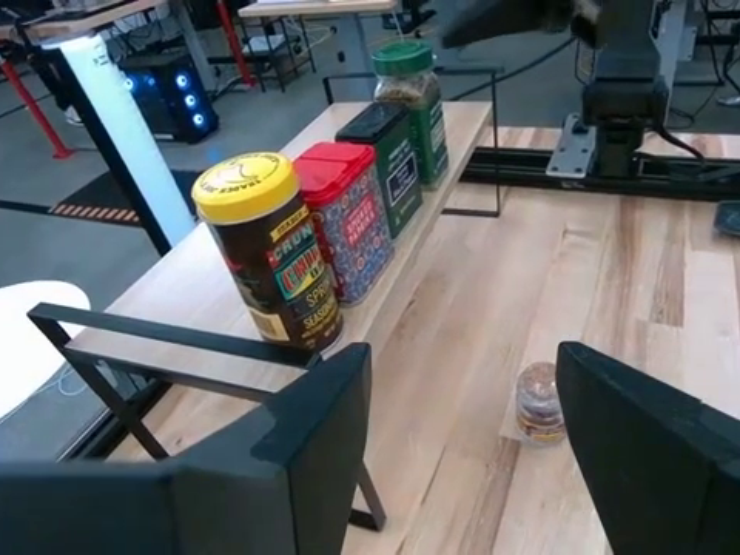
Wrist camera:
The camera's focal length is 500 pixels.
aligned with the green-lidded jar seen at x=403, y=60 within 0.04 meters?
No.
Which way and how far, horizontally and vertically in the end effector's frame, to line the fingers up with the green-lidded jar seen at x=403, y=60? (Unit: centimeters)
2.7 centimeters left, then 8.2 centimeters up.
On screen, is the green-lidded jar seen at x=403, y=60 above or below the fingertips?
Above.
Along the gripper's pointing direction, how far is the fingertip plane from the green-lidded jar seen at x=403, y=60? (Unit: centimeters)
28.7 centimeters.
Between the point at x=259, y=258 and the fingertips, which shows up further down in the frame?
The fingertips.
